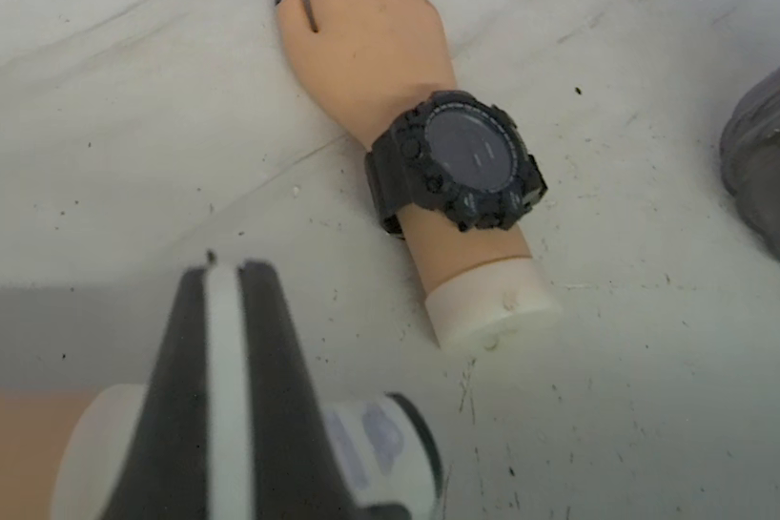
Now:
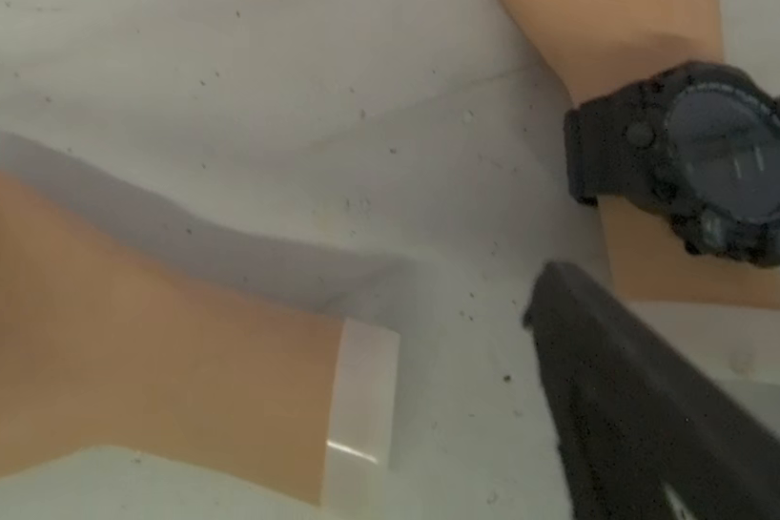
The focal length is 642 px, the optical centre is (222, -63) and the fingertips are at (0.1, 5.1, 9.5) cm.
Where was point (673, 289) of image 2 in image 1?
[458, 265]
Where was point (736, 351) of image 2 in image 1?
[505, 293]
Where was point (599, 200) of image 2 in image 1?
[399, 218]
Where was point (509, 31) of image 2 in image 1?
[316, 113]
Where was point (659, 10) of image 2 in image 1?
[411, 67]
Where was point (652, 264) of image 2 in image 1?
[441, 251]
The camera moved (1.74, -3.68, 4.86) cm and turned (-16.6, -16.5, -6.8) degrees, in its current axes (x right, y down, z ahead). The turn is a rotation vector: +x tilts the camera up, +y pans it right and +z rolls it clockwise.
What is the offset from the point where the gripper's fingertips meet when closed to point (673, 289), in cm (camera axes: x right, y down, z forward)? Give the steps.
In image 1: (458, 265)
Lens distortion: small
With the camera's turn undone = (458, 265) rotated by (16.6, 16.5, 6.8) degrees = (623, 121)
Shift in y = 121 - 289 = -168 px
Pixels from centre = 121 - (-63) = 184 px
Depth = (focal length * move down - pixels from centre * move ahead) / shift = (642 * (-3.68) - 184 * 4.86) / (-168) = (-2362.56 - 894.24) / (-168) = -3256.8 / (-168) = 19.4 cm
Right of the camera: about 13.7 cm
Down from the camera: about 10.0 cm
From the fingertips = (right, down, depth) - fingertips = (13.7, 10.0, 19.4) - (0.1, 5.1, 9.5) = (13.6, 4.9, 9.9) cm
Would closing now pinch that exact spot? no
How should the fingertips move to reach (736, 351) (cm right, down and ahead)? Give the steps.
In image 1: (505, 293)
Lens distortion: small
With the camera's turn undone = (505, 293) rotated by (16.6, 16.5, 6.8) degrees = (670, 158)
Shift in y = 158 - 351 = -193 px
Pixels from centre = 158 - (-63) = 221 px
Depth = (focal length * move down - pixels from centre * move ahead) / shift = (642 * (-3.68) - 221 * 4.86) / (-193) = (-2362.56 - 1074.06) / (-193) = -3436.62 / (-193) = 17.8 cm
Right of the camera: about 14.3 cm
Down from the camera: about 10.8 cm
From the fingertips = (right, down, depth) - fingertips = (14.3, 10.8, 17.8) - (0.1, 5.1, 9.5) = (14.2, 5.7, 8.3) cm
Would closing now pinch that exact spot? no
